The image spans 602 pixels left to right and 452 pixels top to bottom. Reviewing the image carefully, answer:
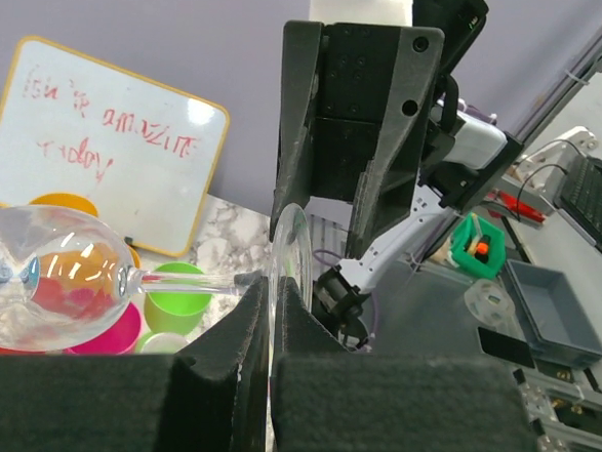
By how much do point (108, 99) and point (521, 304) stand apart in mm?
2520

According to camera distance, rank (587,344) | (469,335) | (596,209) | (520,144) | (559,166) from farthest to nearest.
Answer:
(587,344) → (469,335) → (559,166) → (596,209) → (520,144)

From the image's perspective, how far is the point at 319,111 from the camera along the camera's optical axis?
0.24m

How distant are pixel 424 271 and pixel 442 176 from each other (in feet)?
1.64

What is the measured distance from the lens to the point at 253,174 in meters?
0.93

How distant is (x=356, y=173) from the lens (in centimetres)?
24.6

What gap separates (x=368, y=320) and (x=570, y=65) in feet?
1.94

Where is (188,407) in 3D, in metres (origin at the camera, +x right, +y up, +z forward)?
(-0.013, -0.020, 0.044)

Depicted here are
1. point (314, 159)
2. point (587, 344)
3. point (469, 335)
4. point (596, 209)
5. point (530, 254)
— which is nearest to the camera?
point (314, 159)

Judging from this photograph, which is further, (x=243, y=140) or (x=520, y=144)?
(x=243, y=140)

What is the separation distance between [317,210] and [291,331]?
2.999ft

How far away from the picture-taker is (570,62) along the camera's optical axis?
70.9 cm

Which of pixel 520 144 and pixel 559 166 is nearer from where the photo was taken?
pixel 520 144

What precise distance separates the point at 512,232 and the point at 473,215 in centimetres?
240.5

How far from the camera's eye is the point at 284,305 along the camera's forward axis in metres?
0.11

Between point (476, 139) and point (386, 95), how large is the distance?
311mm

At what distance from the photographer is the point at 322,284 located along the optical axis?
2.218 feet

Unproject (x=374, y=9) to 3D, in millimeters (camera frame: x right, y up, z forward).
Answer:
(41, 121, 227)

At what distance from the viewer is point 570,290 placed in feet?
8.23

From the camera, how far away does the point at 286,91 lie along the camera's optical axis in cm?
21.6

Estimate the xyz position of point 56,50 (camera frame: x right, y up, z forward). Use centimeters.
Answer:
(-39.5, 28.4, 64.4)

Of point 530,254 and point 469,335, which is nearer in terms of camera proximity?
point 469,335

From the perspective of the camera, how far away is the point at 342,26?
22.0 cm
